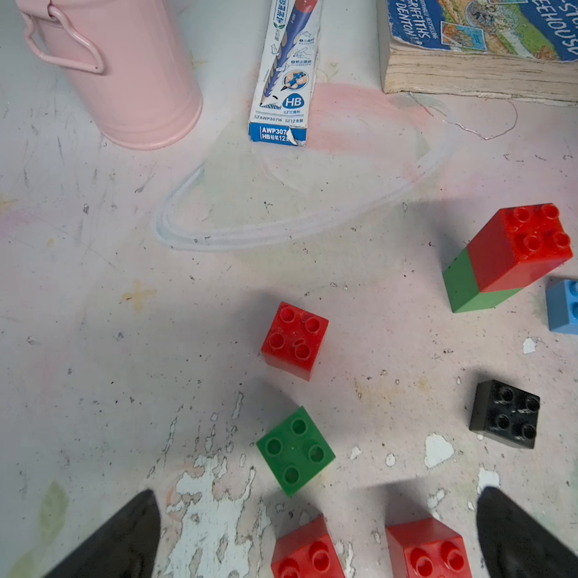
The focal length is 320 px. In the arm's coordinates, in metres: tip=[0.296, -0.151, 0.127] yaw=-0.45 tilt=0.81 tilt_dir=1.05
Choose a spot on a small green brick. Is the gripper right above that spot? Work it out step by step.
Small green brick: at (295, 451)
Where the gripper would land: (306, 465)
Offset right in the picture ≈ -0.006 m
Offset up in the picture ≈ 0.006 m
Picture right, in the arm's axes = (cos(yaw), sin(yaw)) = (cos(-0.45), sin(-0.45)) = (0.900, -0.435)
Picture up, in the arm's axes = (-sin(yaw), cos(yaw)) = (0.435, 0.900)
Move = offset right × picture right + offset up × picture up = -0.006 × (0.900, -0.435) + 0.006 × (0.435, 0.900) = (-0.003, 0.008) m
Target = tip + move = (0.296, -0.151) + (-0.003, 0.008) = (0.293, -0.143) m
Length of the move = √((-0.003)² + 0.008²) = 0.009 m
Lined up (within 0.02 m)? 0.009 < 0.02, so yes
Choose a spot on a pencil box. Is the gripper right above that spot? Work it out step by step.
Pencil box: at (286, 75)
Where the gripper would land: (306, 465)
Offset right in the picture ≈ -0.020 m
Offset up in the picture ≈ 0.292 m
Picture right, in the arm's axes = (cos(yaw), sin(yaw)) = (cos(-0.45), sin(-0.45)) = (0.900, -0.435)
Picture up, in the arm's axes = (-sin(yaw), cos(yaw)) = (0.435, 0.900)
Move = offset right × picture right + offset up × picture up = -0.020 × (0.900, -0.435) + 0.292 × (0.435, 0.900) = (0.109, 0.271) m
Target = tip + move = (0.296, -0.151) + (0.109, 0.271) = (0.405, 0.120) m
Length of the move = √(0.109² + 0.271²) = 0.292 m
Lined up (within 0.02 m)? 0.292 ≥ 0.02, so no
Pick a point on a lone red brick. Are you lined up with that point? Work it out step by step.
Lone red brick: at (295, 340)
Where the gripper would land: (306, 465)
Offset right in the picture ≈ -0.008 m
Offset up in the picture ≈ 0.062 m
Picture right, in the arm's axes = (cos(yaw), sin(yaw)) = (cos(-0.45), sin(-0.45)) = (0.900, -0.435)
Picture up, in the arm's axes = (-sin(yaw), cos(yaw)) = (0.435, 0.900)
Move = offset right × picture right + offset up × picture up = -0.008 × (0.900, -0.435) + 0.062 × (0.435, 0.900) = (0.020, 0.059) m
Target = tip + move = (0.296, -0.151) + (0.020, 0.059) = (0.316, -0.092) m
Length of the move = √(0.020² + 0.059²) = 0.062 m
Lined up (within 0.02 m)? 0.062 ≥ 0.02, so no
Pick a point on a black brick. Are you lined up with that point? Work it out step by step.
Black brick: at (504, 413)
Where the gripper would land: (306, 465)
Offset right in the picture ≈ 0.124 m
Offset up in the picture ≈ 0.026 m
Picture right, in the arm's axes = (cos(yaw), sin(yaw)) = (cos(-0.45), sin(-0.45)) = (0.900, -0.435)
Picture up, in the arm's axes = (-sin(yaw), cos(yaw)) = (0.435, 0.900)
Move = offset right × picture right + offset up × picture up = 0.124 × (0.900, -0.435) + 0.026 × (0.435, 0.900) = (0.123, -0.031) m
Target = tip + move = (0.296, -0.151) + (0.123, -0.031) = (0.419, -0.182) m
Length of the move = √(0.123² + (-0.031)²) = 0.127 m
Lined up (within 0.02 m)? 0.127 ≥ 0.02, so no
